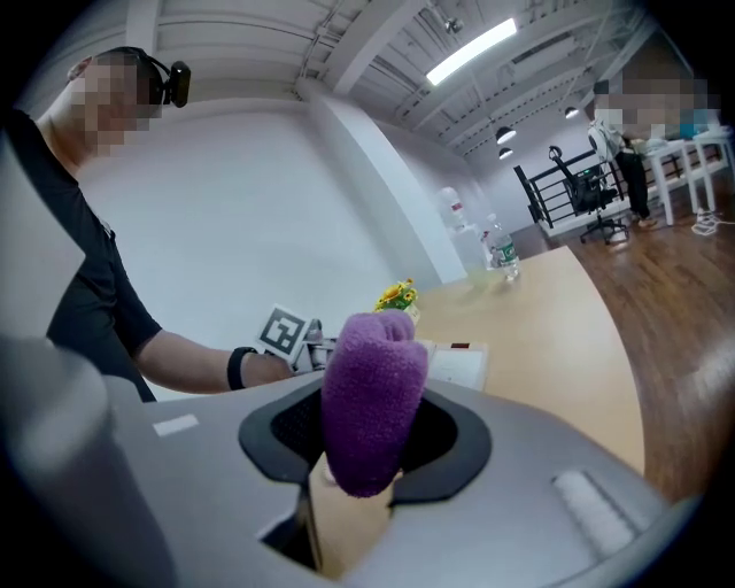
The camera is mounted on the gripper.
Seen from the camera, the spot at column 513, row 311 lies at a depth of 0.383 meters.
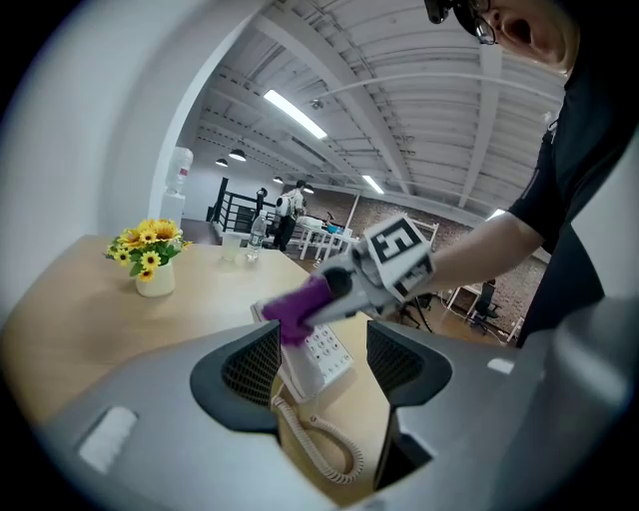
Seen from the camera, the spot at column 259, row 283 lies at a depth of 0.505 meters.
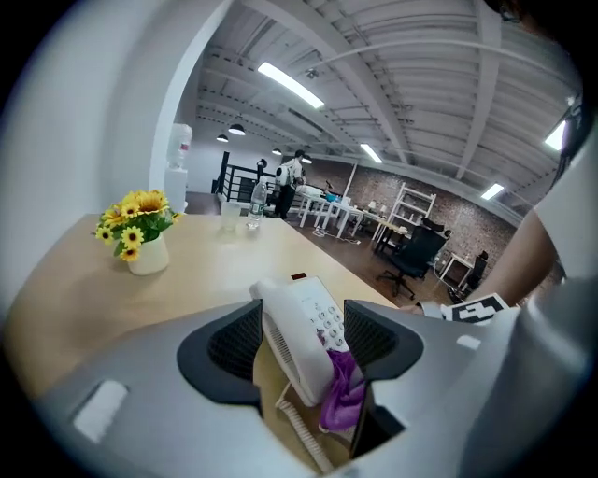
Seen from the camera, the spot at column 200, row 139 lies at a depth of 3.900 meters.
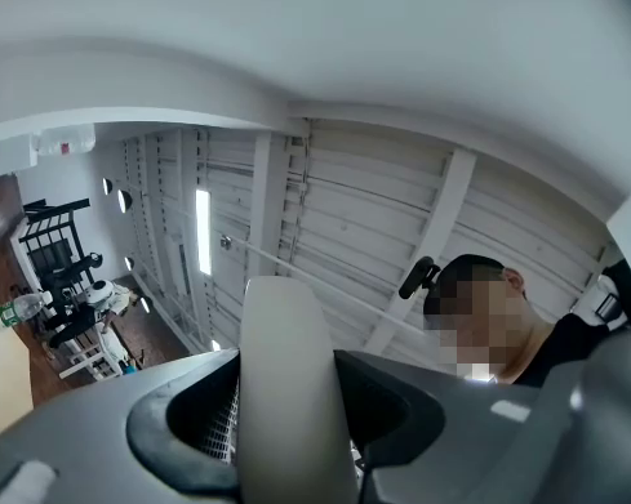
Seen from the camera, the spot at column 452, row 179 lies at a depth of 1.226 meters.
